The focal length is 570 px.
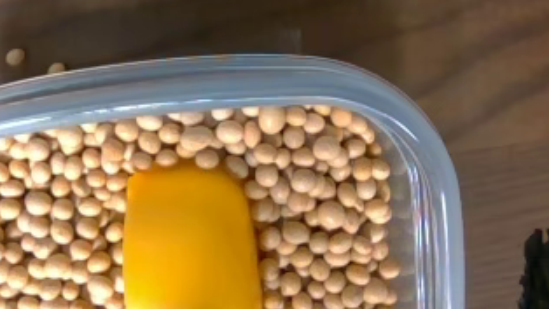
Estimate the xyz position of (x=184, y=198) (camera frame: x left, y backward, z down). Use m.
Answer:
(0.025, -0.158, 0.012)

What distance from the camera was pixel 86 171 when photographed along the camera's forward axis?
0.523 feet

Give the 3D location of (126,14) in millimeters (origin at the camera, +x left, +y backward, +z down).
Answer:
(53, -196, -50)

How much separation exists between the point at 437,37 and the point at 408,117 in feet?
0.265

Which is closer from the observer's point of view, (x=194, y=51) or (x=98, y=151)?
(x=98, y=151)

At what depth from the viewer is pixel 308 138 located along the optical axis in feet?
0.525

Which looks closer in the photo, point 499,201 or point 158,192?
point 158,192

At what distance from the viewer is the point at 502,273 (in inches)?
9.83

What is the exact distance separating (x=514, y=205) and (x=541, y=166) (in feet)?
0.060

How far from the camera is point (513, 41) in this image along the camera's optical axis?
8.55 inches

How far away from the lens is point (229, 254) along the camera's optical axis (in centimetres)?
16.0

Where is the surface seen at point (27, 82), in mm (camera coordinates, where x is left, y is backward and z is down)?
(63, -139, -18)

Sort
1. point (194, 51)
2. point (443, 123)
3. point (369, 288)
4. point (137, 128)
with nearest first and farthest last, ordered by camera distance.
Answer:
point (137, 128), point (369, 288), point (194, 51), point (443, 123)

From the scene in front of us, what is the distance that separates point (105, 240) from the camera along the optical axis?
0.165 m

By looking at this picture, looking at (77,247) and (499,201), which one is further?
(499,201)

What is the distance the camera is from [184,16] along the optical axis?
0.199 meters

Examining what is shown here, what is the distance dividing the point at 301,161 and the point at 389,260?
42mm

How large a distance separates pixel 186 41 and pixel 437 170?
10.1 cm

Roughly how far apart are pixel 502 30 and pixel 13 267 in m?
0.187

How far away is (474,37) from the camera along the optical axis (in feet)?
0.705

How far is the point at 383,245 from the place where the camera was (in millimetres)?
176

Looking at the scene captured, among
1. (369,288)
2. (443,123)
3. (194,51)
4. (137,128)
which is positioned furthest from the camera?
(443,123)

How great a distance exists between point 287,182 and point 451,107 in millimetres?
90
